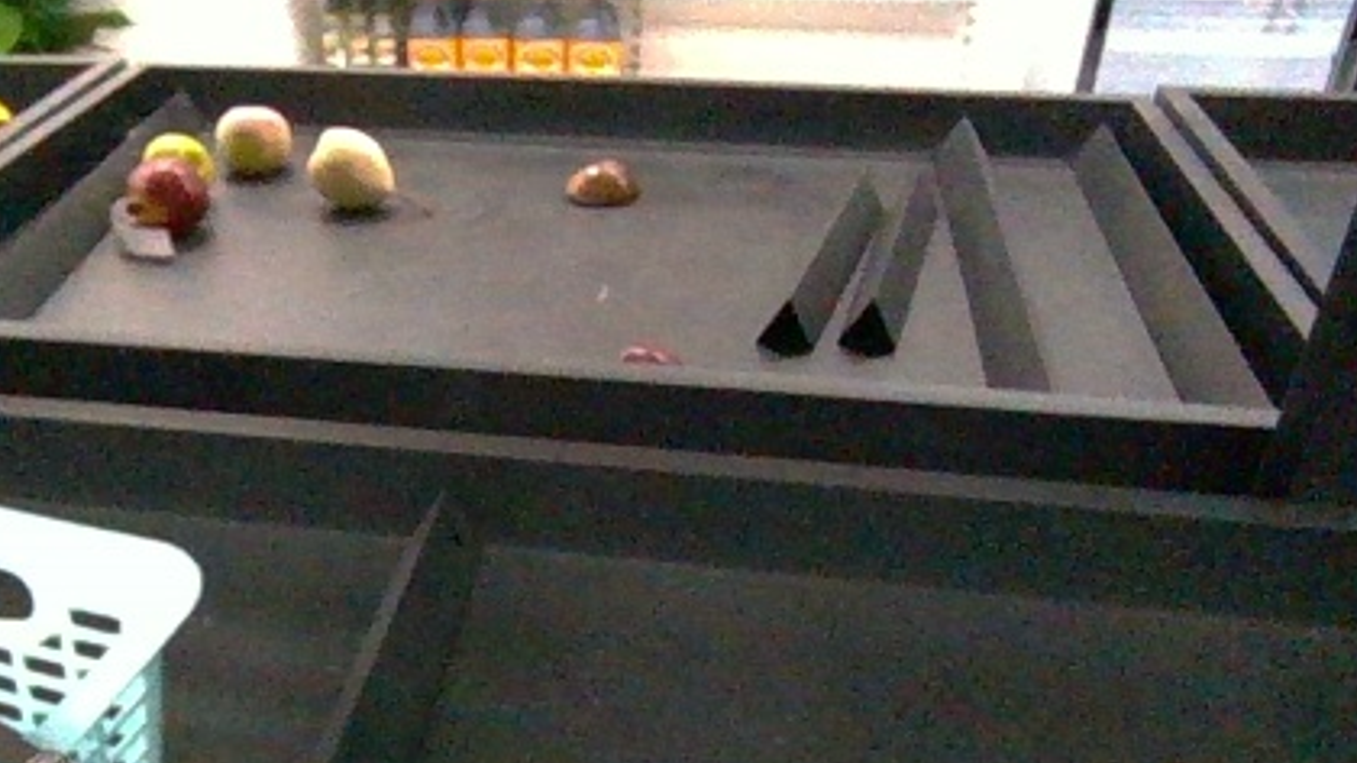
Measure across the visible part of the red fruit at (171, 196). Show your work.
Actual size: about 8.0 cm
Edges: (130, 178), (206, 212)
Apparent size = sqrt((206 - 130)^2 + (212 - 178)^2) = 83 px
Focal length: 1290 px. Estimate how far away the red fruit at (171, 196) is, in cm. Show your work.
Distance = focal length * actual size / apparent size = 1290 * 8.0 / 83 = 124.3 cm
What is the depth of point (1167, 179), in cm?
122.1
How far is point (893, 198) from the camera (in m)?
1.36
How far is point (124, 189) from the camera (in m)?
1.38
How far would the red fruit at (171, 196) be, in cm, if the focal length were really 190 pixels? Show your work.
Distance = focal length * actual size / apparent size = 190 * 8.0 / 83 = 18.3 cm
